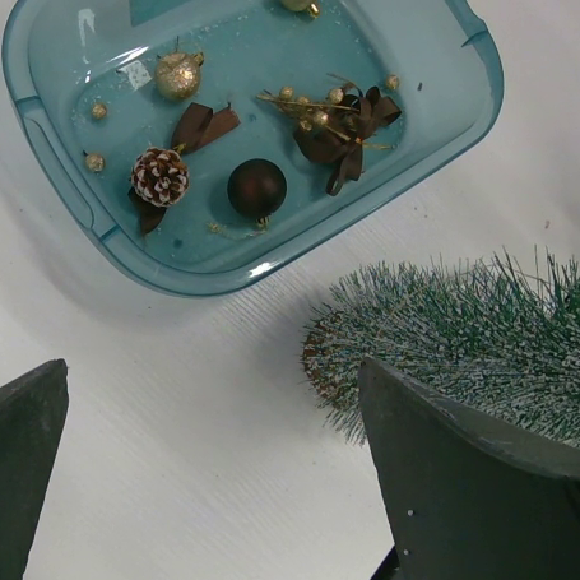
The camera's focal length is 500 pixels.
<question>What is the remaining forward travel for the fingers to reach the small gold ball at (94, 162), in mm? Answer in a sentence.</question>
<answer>Only counting the approach direction, the small gold ball at (94, 162) is forward of the fingertip plane by 259mm.</answer>
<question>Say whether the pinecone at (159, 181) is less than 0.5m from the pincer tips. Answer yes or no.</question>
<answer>Yes</answer>
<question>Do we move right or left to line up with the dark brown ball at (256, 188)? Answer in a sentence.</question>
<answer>To grasp the dark brown ball at (256, 188), the jaws have to slide right.</answer>
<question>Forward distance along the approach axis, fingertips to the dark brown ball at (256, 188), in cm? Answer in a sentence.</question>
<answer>Along the gripper's pointing direction, the dark brown ball at (256, 188) lies ahead of the fingertips by 23.7cm.</answer>
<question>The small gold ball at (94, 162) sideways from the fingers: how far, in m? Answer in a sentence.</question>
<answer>To line the gripper up with the small gold ball at (94, 162), it needs to move 0.094m left.</answer>
